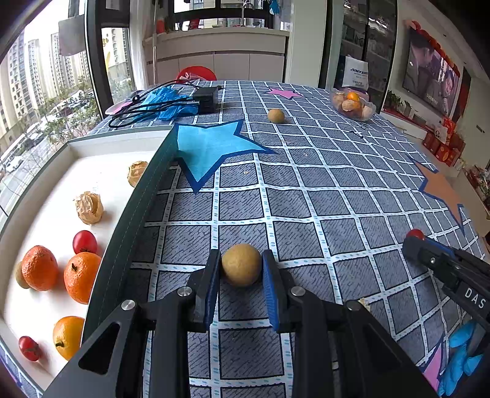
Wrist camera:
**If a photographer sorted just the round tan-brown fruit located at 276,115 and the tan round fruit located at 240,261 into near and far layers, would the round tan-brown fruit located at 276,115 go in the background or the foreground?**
The background.

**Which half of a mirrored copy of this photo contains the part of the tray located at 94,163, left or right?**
Right.

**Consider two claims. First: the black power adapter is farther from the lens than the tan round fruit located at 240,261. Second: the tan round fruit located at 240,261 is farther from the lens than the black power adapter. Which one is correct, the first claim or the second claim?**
The first claim.

